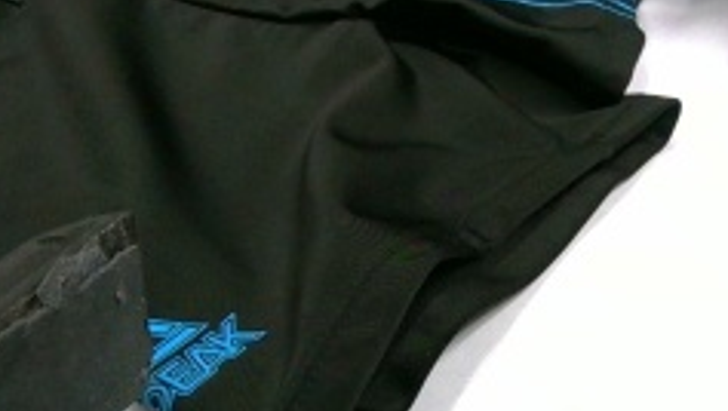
Distance (the point at (x=23, y=397), the small blue logo at pixel (x=198, y=354)) (inches): 3.4
